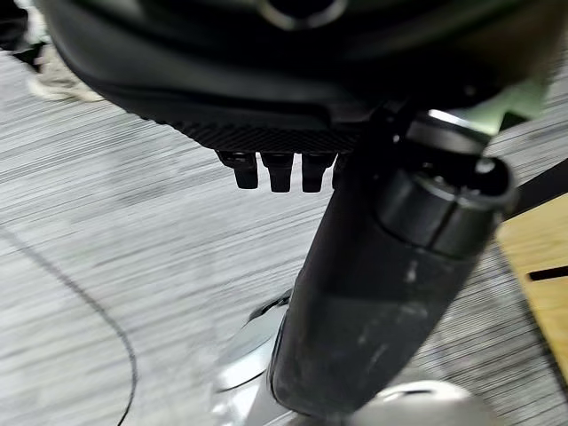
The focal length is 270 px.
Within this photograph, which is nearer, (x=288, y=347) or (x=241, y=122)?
(x=241, y=122)

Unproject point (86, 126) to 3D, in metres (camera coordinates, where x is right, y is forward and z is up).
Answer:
(-0.609, 0.766, 0.286)

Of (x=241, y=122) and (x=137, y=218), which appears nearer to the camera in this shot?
(x=241, y=122)

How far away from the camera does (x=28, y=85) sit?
81.8 centimetres

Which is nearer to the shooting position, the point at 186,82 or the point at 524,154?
the point at 186,82

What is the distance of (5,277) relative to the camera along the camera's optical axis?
62.6 cm

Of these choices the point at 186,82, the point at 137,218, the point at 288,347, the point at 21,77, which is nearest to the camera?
the point at 186,82

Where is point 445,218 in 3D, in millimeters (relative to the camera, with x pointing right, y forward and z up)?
(24, 44, 1)

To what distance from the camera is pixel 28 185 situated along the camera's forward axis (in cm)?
70.8

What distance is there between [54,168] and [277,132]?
0.933 metres

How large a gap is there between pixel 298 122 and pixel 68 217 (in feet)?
2.766

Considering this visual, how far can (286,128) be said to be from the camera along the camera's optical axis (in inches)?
2.60

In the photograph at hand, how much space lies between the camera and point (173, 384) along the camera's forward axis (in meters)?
0.548

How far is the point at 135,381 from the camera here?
55.2 cm

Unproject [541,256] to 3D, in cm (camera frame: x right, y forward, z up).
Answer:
(40.0, 44.3, -5.1)

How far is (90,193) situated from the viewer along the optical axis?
2.278ft

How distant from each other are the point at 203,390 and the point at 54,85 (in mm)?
927

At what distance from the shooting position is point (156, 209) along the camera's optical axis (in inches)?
26.51

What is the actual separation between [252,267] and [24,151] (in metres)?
0.748

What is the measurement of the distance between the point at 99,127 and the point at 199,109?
92.9 centimetres

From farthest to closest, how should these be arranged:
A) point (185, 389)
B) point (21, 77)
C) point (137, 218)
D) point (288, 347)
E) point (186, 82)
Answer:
1. point (21, 77)
2. point (137, 218)
3. point (185, 389)
4. point (288, 347)
5. point (186, 82)

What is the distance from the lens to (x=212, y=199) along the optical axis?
26.70 inches

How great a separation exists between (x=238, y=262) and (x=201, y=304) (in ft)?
0.394
